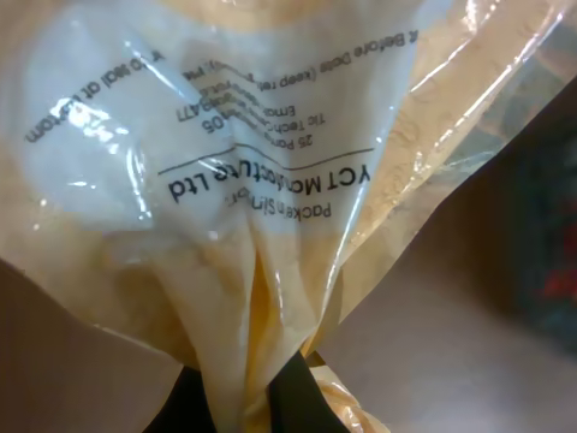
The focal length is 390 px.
Prompt: what's the real distance the spot at (566, 208) to the spot at (468, 250)
Response: Roughly 9.7 cm.

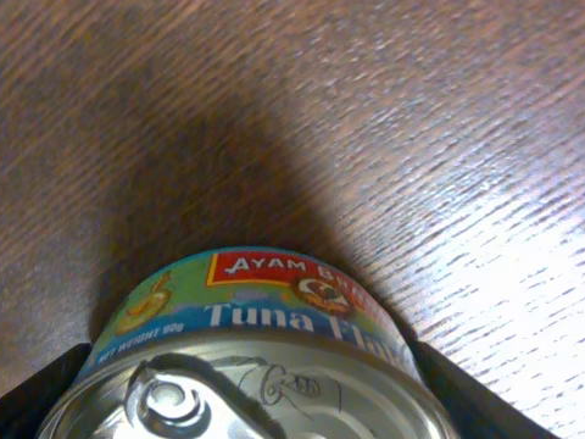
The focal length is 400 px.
Prompt: what's the real distance the spot at (374, 278) to the spot at (553, 170)
Response: Roughly 4.2 cm.

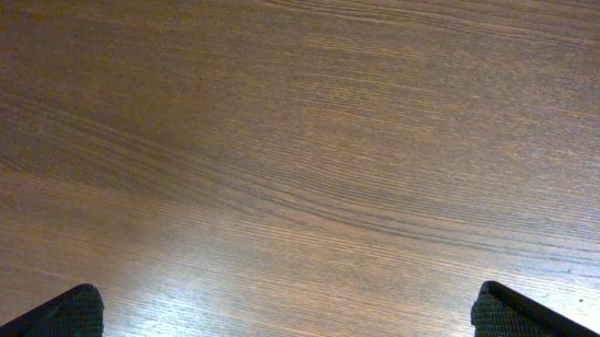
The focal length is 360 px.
Prompt: what's the real distance the spot at (58, 262) to the spot at (506, 283)
Response: Roughly 40.9 cm.

